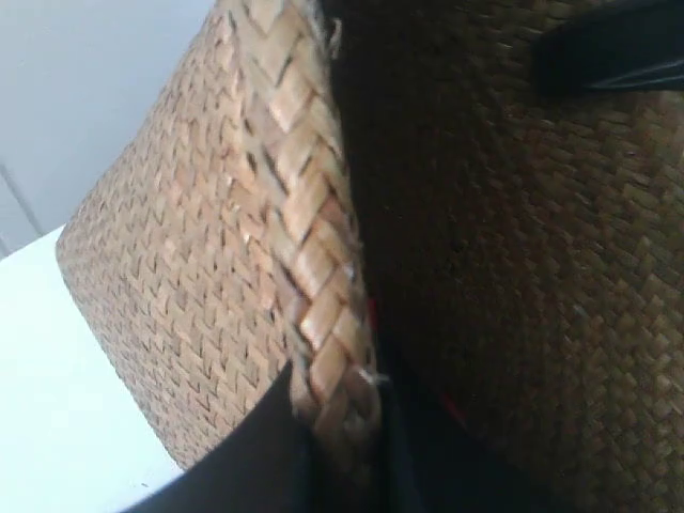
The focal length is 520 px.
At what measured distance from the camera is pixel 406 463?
0.069m

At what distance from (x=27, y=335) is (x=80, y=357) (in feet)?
0.244

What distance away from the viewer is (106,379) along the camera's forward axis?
18.82 inches

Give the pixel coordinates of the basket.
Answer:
(160, 267)

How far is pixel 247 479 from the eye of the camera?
2.57 inches

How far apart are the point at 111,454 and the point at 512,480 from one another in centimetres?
43.5

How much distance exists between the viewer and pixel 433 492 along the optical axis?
0.062m

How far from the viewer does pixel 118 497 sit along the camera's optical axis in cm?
39.6

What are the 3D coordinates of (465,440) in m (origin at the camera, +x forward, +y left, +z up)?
(0.075, -0.018, -0.030)

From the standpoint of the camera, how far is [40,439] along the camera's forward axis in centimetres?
43.9

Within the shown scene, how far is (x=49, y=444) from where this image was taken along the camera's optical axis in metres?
0.435

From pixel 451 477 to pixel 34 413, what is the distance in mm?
497

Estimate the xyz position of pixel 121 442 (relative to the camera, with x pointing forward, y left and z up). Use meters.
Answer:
(0.429, 0.177, -0.170)

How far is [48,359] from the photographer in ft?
1.652
